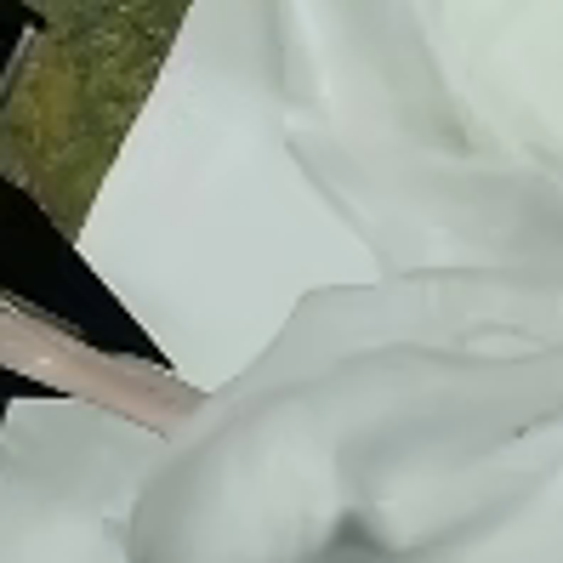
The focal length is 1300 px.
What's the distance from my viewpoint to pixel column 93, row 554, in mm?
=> approx. 546 millimeters
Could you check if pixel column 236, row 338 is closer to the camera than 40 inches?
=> yes
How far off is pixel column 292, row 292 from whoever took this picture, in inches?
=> approx. 20.1 inches
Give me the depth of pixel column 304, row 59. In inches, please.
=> approx. 20.2 inches
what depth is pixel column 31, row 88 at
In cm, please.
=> approx. 58.2 centimeters
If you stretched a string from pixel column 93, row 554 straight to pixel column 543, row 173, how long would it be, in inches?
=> approx. 9.6 inches
